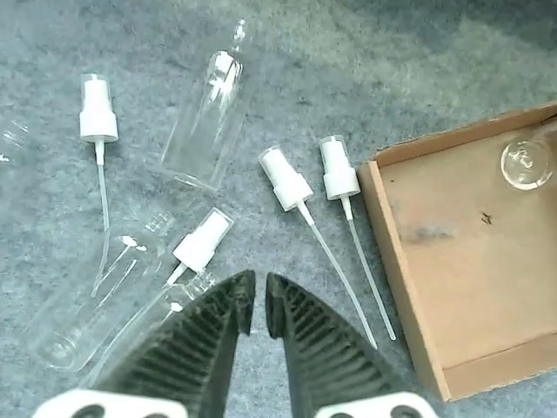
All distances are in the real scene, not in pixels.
The estimated distance from the spot at x=507, y=74 to the spot at x=69, y=365 is 0.37 m.
Relative to the camera, the spot at x=14, y=152 sits at a depth of 0.27 m.
The spot at x=479, y=25 sits 0.29 m from the camera.
Depth comparison of the spot at x=507, y=74 and the spot at x=412, y=312: the farther is the spot at x=507, y=74.
The spot at x=532, y=205 is at a depth of 0.28 m.
The spot at x=513, y=279 has a depth from the camera of 0.27 m.
